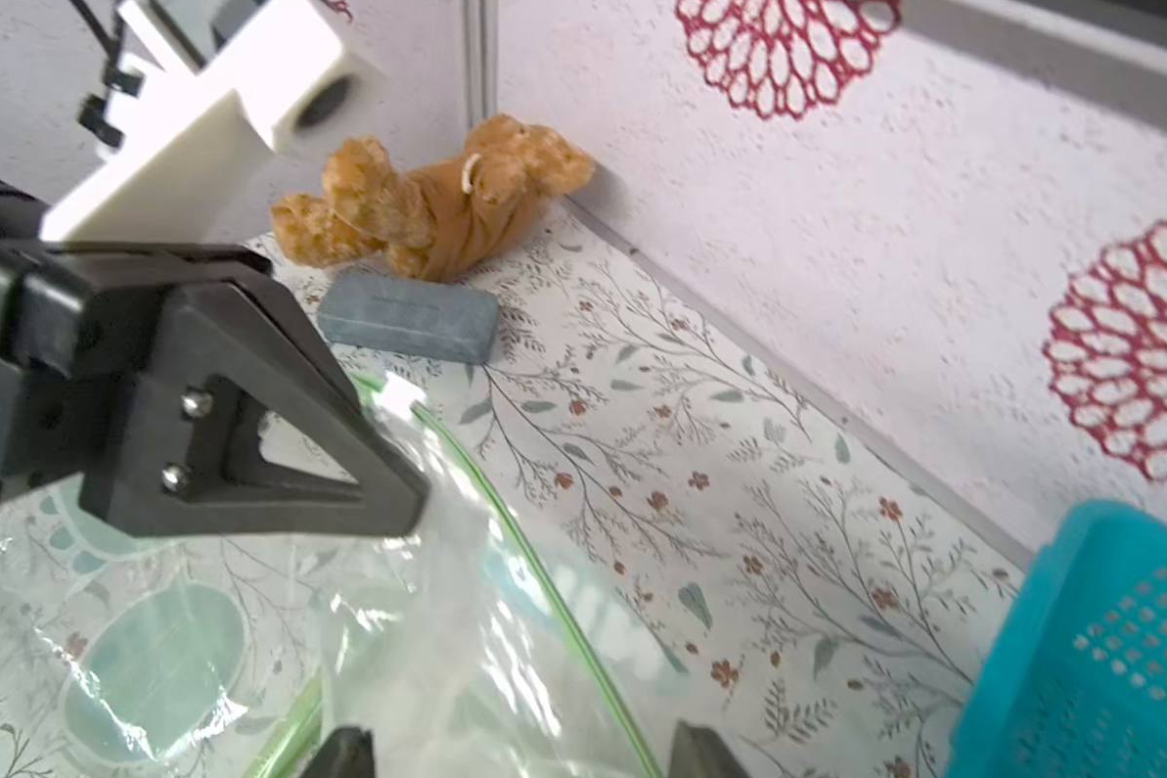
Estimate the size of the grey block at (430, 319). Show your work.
Actual size ≈ 16.4 cm
Opposite edges: (321, 302), (495, 330)
Size in the image = √((495 − 321)² + (330 − 302)²) = 176 px
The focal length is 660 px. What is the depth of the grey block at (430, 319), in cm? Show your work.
Depth = focal length × actual size / size in the image = 660 × 16.4 / 176 = 61.5 cm
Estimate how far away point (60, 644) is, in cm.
43.3
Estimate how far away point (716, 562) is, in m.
0.488
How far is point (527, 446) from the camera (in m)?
0.553
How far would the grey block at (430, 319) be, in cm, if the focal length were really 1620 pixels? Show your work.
Depth = focal length × actual size / size in the image = 1620 × 16.4 / 176 = 151.0 cm
